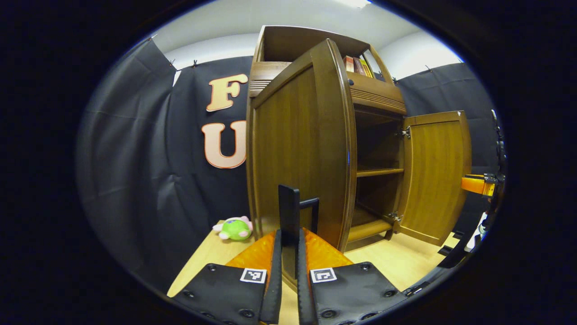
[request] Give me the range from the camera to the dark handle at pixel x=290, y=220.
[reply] 0.115 metres.
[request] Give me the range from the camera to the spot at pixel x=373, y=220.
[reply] 0.539 metres.
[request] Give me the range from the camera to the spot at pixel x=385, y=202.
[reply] 0.534 metres.
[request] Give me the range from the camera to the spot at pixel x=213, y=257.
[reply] 0.401 metres.
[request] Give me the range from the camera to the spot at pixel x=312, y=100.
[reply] 0.153 metres.
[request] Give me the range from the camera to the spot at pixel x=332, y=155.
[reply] 0.132 metres.
